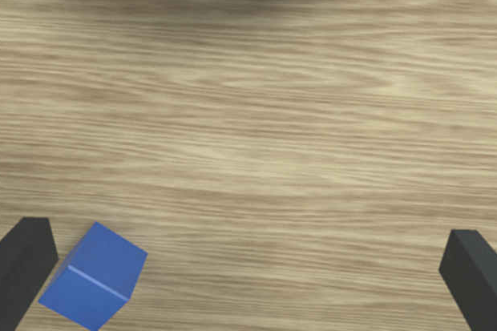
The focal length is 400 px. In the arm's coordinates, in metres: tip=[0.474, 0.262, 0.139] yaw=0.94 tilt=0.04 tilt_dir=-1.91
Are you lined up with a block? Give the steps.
Block: at (94, 278)
Going straight down, the gripper lands at: (259, 111)
Offset right in the picture ~ -0.071 m
Offset up in the picture ~ -0.073 m
Picture right, in the arm's axes = (cos(yaw), sin(yaw)) = (cos(0.94), sin(0.94)) = (0.590, 0.808)
Picture up, in the arm's axes = (-sin(yaw), cos(yaw)) = (-0.808, 0.590)
Move = offset right * picture right + offset up * picture up = -0.071 * (0.590, 0.808) + (-0.073) * (-0.808, 0.590) = (0.017, -0.100) m
Target = tip + move = (0.474, 0.262) + (0.017, -0.100) = (0.491, 0.162) m
Distance to move = sqrt(0.017**2 + (-0.100)**2) = 0.101 m
Lined up (within 0.02 m)? 0.101 >= 0.02, so no
